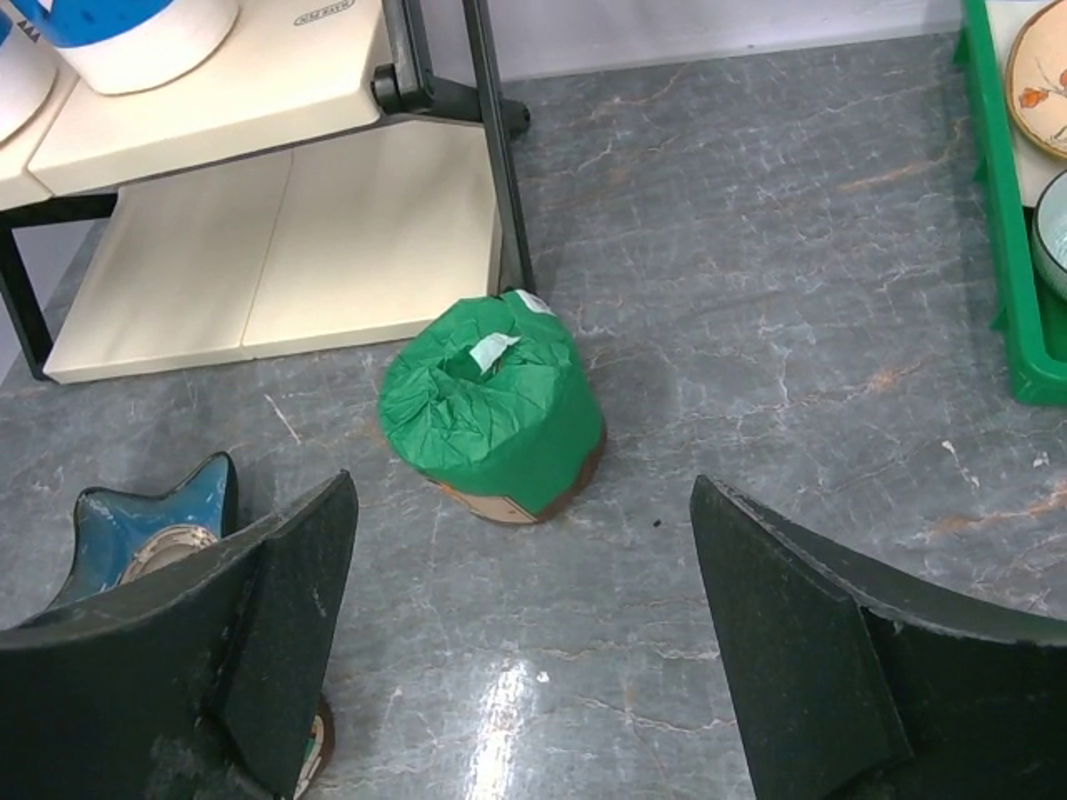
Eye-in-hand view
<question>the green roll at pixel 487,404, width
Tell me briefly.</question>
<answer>roughly 145 mm</answer>
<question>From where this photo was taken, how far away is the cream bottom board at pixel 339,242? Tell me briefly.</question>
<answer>594 mm, roughly.</answer>
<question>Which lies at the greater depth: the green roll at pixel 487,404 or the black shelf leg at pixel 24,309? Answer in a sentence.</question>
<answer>The black shelf leg lies farther out.</answer>
